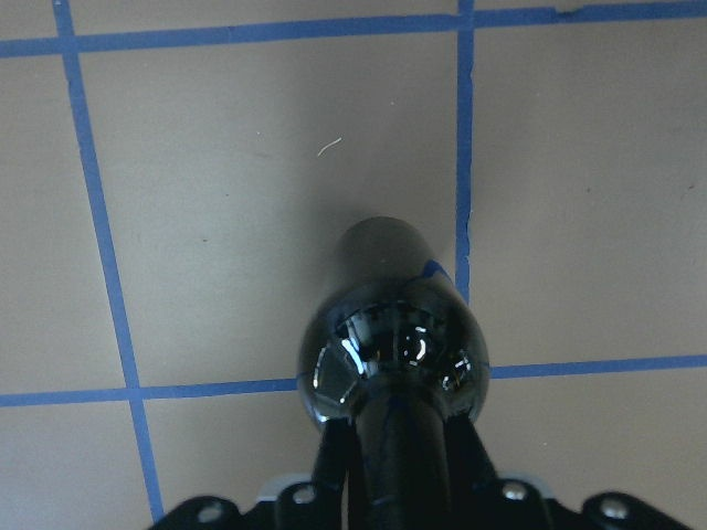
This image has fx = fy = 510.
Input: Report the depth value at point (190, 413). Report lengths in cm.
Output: The camera is 38.1 cm from point (190, 413).
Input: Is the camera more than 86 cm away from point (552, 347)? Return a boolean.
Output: false
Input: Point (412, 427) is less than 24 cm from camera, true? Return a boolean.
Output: true
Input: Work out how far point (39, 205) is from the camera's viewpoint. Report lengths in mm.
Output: Looks like 335 mm.
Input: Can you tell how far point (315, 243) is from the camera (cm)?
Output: The camera is 34.5 cm from point (315, 243).
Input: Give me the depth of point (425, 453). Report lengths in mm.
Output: It's roughly 133 mm from the lens.
